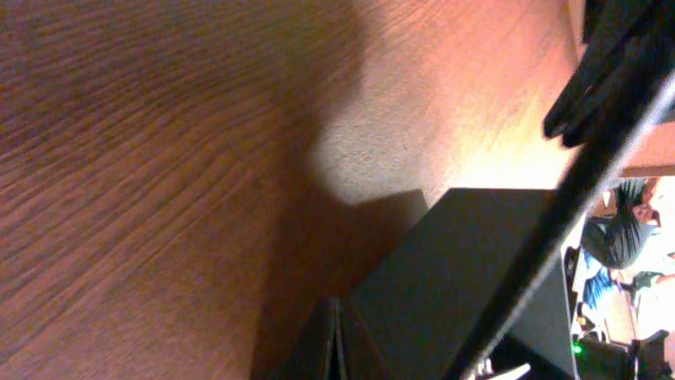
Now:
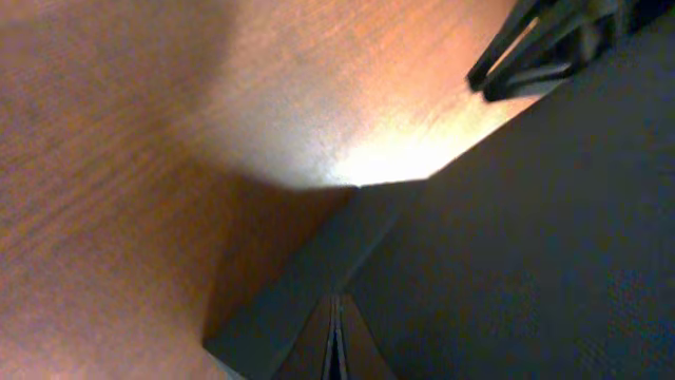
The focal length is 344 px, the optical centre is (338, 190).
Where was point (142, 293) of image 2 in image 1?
[215, 347]
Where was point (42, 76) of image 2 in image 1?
[97, 40]
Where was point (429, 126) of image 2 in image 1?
[498, 131]
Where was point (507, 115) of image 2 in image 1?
hidden
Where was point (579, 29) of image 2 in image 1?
out of view
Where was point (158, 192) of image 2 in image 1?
[237, 208]
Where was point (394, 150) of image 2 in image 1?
[469, 158]
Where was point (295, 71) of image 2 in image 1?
[382, 59]
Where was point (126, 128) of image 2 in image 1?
[200, 120]
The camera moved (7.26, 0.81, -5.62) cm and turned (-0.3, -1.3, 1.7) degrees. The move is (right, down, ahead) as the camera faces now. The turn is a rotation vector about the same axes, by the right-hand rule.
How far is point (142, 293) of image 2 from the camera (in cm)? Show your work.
Match in image 1: (215, 347)
Lens distortion: small
With the camera's turn undone = (215, 347) rotated by (0.3, 1.3, -1.7) degrees = (229, 347)
Shift in x = 229 − 142 = 87 px
Pixels from centre = 229 − 338 = -109 px
Depth = (focal length × move right − pixels from centre × move ahead) / shift = (344 × 7.26 − (-109) × (-5.62)) / 87 = (2497.44 − 612.58) / 87 = 1884.86 / 87 = 21.7 cm
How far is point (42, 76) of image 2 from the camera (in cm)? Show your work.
Match in image 1: (97, 40)
Lens distortion: small
With the camera's turn undone = (97, 40) rotated by (0.3, 1.3, -1.7) degrees = (104, 47)
Shift in x = 104 − 42 = 62 px
Pixels from centre = 104 − 338 = -234 px
Depth = (focal length × move right − pixels from centre × move ahead) / shift = (344 × 7.26 − (-234) × (-5.62)) / 62 = (2497.44 − 1315.08) / 62 = 1182.36 / 62 = 19.1 cm
